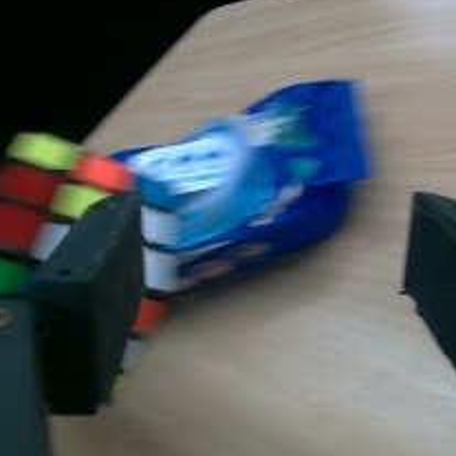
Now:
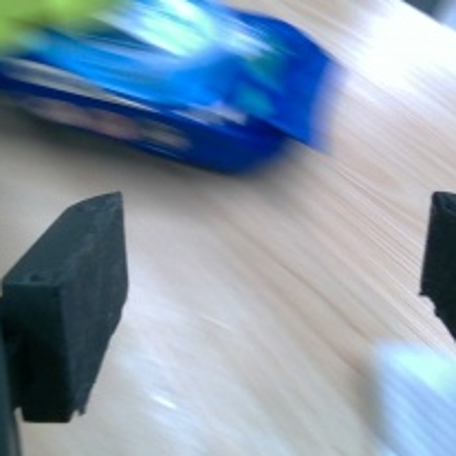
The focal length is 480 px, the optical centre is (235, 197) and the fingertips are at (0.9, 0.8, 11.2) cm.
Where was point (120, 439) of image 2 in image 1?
out of view
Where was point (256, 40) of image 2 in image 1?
[273, 120]
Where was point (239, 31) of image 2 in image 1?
[258, 123]
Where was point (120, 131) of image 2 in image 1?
[222, 269]
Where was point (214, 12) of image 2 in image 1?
[231, 125]
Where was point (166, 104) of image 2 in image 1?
[241, 224]
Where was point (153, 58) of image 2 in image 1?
[209, 198]
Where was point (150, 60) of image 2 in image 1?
[209, 200]
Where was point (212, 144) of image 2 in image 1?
[286, 233]
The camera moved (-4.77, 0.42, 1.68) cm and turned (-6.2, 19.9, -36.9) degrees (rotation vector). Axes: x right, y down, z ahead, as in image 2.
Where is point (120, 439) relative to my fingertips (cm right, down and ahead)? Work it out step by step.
In image 1: out of view, so can't triangulate
Depth ≈ 15.4 cm
Right of the camera = (x - centre x) × depth / focal length = (120 - 235) × 15.4 / 480 = -3.7 cm
Down from the camera = (y - centre y) × depth / focal length = (439 - 197) × 15.4 / 480 = 7.8 cm
From the fingertips = (right, down, depth) - fingertips = (-3.7, 7.8, 15.4) - (0.9, 0.8, 11.2) = (-4.6, 7.0, 4.2) cm
Between the fingers? no
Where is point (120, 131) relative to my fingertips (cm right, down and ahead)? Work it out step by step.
In image 1: (222, 269)
Lens distortion: small
Corrected for the turn = (222, 269) rotated by (6.2, -19.9, 36.9) degrees = (31, 144)
Shift in x = 31 - 120 = -89 px
Pixels from centre = 31 - 235 = -204 px
Depth = (focal length × move right - pixels from centre × move ahead) / shift = (480 × (-4.77) - (-204) × 1.68) / (-89) = (-2289.6 - (-342.72)) / (-89) = -1946.88 / (-89) = 21.9 cm
Right of the camera = (x - centre x) × depth / focal length = (120 - 235) × 21.9 / 480 = -5.2 cm
Down from the camera = (y - centre y) × depth / focal length = (131 - 197) × 21.9 / 480 = -3.0 cm
From the fingertips = (right, down, depth) - fingertips = (-5.2, -3.0, 21.9) - (0.9, 0.8, 11.2) = (-6.1, -3.8, 10.7) cm
Between the fingers? no
